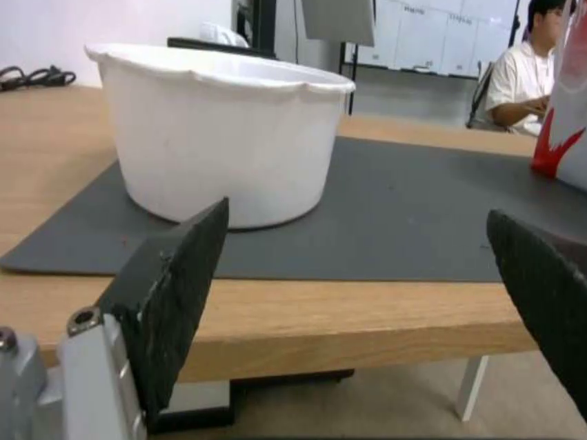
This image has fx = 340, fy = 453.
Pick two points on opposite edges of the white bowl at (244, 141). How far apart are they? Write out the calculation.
Physical span ~ 17.9 cm
Opposite edges: (114, 127), (331, 151)
Span in pixels = sqrt((331 - 114)**2 + (151 - 127)**2) = 218 px
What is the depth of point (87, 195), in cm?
31.1
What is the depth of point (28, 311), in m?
0.196
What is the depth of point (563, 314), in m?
0.093
